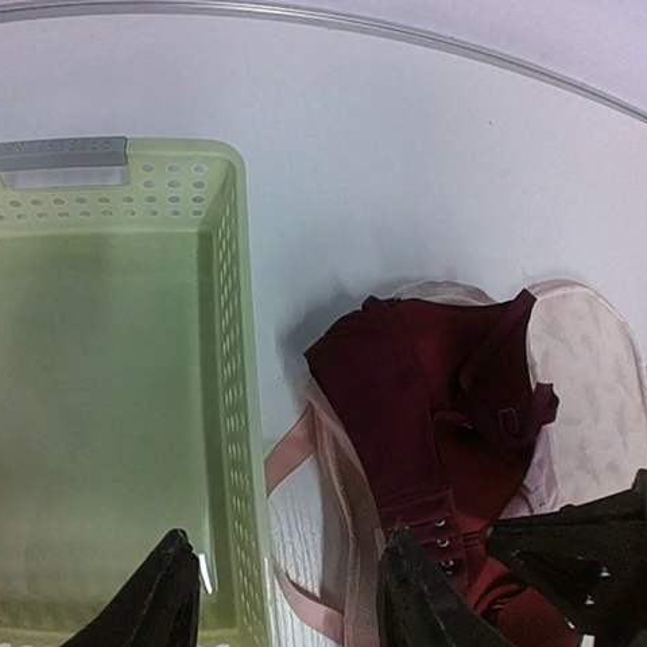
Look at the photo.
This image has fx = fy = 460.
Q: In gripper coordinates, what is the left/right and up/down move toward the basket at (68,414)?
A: 13.6 centimeters to the left; 7.4 centimeters down
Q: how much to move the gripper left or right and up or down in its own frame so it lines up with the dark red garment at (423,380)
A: 7.6 centimeters to the right; 5.7 centimeters down
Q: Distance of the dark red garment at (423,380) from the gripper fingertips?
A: 18.3 centimeters
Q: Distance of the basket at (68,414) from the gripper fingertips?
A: 21.0 centimeters
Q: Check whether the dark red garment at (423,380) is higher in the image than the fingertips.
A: yes
